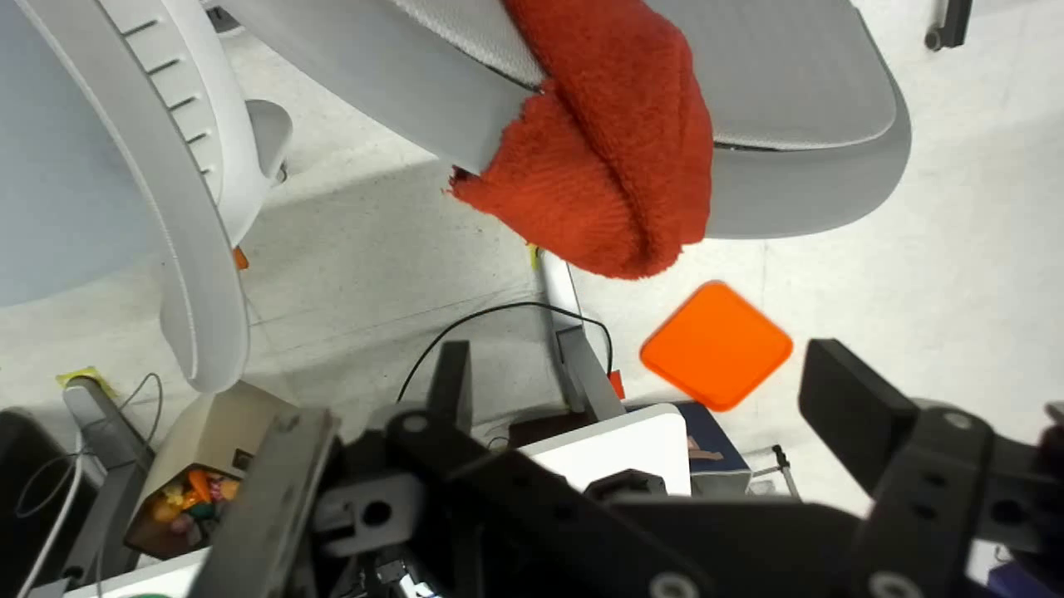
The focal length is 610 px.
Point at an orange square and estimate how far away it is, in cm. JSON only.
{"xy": [716, 345], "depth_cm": 163.4}
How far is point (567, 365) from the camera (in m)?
1.37
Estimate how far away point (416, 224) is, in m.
1.26
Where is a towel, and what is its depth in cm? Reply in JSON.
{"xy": [615, 132], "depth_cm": 26.0}
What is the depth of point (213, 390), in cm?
41.2
